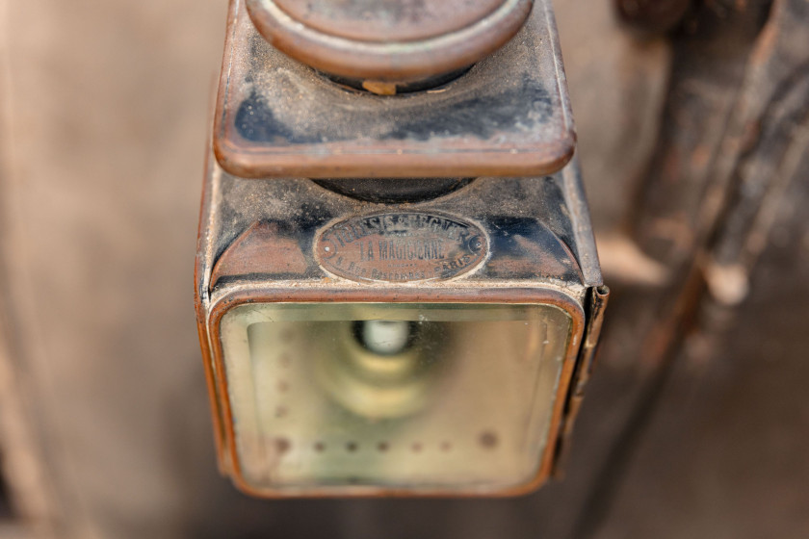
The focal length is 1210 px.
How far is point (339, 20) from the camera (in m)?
0.283
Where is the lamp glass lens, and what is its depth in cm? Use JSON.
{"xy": [391, 393], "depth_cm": 35.8}
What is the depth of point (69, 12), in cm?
47.3
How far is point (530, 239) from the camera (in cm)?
31.4
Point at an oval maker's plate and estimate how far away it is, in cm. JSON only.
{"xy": [401, 246], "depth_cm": 31.0}
